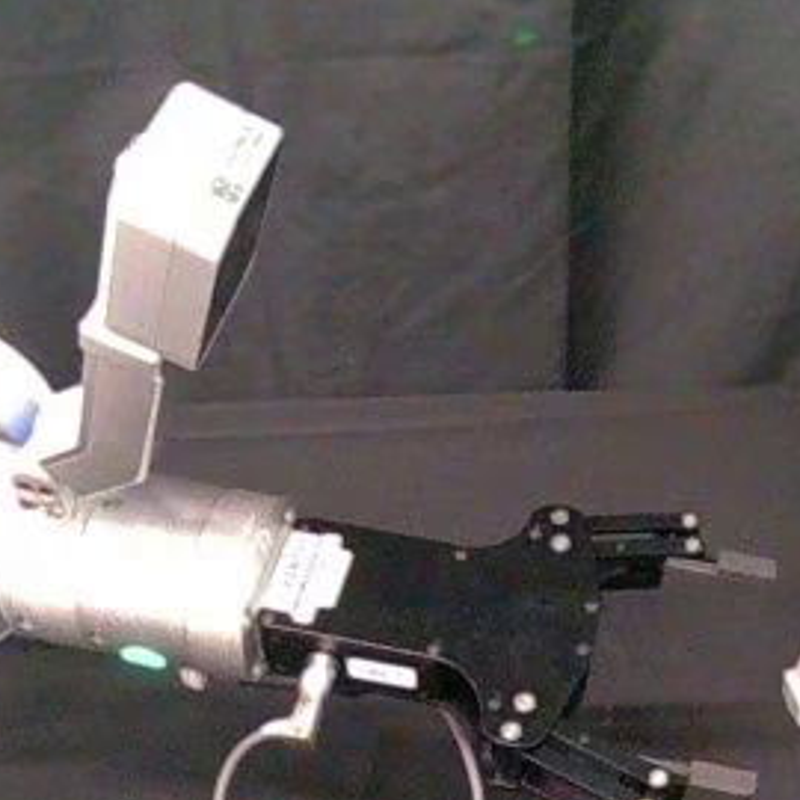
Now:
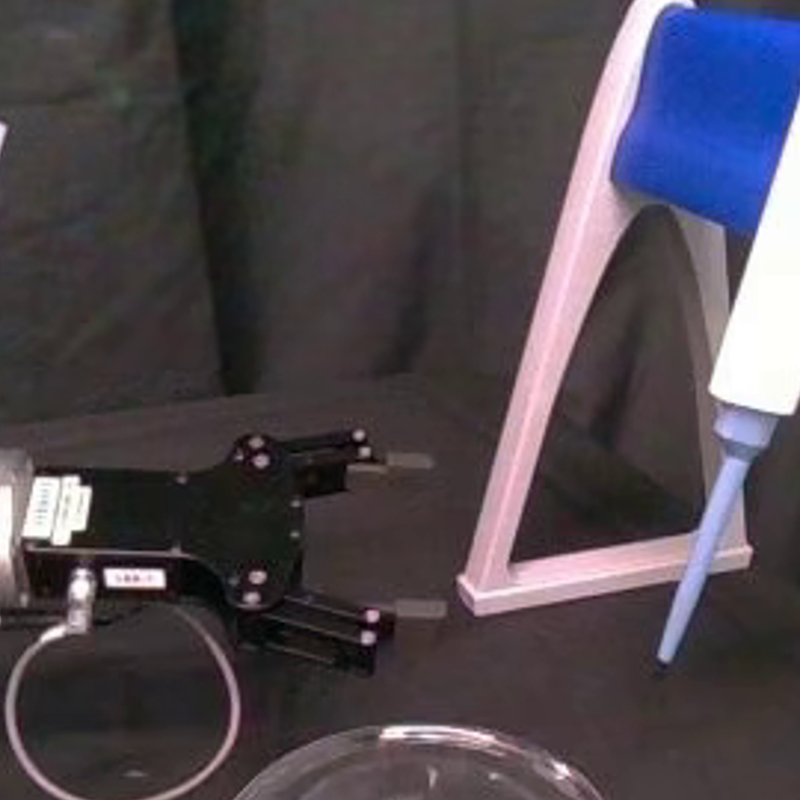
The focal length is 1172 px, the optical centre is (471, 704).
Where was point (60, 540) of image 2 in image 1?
[303, 617]
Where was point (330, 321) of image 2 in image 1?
[698, 317]
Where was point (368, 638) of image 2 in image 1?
out of view
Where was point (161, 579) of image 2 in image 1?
[412, 679]
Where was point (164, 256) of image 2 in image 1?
[523, 230]
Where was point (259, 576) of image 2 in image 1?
[526, 701]
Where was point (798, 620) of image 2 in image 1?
out of view
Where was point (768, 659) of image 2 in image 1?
out of view
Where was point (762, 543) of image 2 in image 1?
out of view
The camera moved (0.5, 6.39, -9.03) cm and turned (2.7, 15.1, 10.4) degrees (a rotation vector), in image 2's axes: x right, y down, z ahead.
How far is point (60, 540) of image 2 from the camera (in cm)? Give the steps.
Same point in image 1: (303, 617)
Lens distortion: small
With the camera's turn undone = (303, 617) rotated by (-2.7, -15.1, -10.4) degrees = (-40, 731)
Shift in y = 731 − 540 = 191 px
Pixels from centre = 731 − 704 = 27 px
Depth = (focal length × move down − pixels from centre × move ahead) / shift = (1172 × 6.39 − 27 × (-9.03)) / 191 = (7489.08 − (-243.81)) / 191 = 7732.89 / 191 = 40.5 cm
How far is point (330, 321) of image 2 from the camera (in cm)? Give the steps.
Same point in image 1: (698, 317)
Lens distortion: small
With the camera's turn undone = (698, 317) rotated by (-2.7, -15.1, -10.4) degrees = (320, 374)
Shift in y = 374 − 321 = 53 px
Pixels from centre = 374 − 704 = -330 px
Depth = (focal length × move down − pixels from centre × move ahead) / shift = (1172 × 6.39 − (-330) × (-9.03)) / 53 = (7489.08 − 2979.9) / 53 = 4509.18 / 53 = 85.1 cm
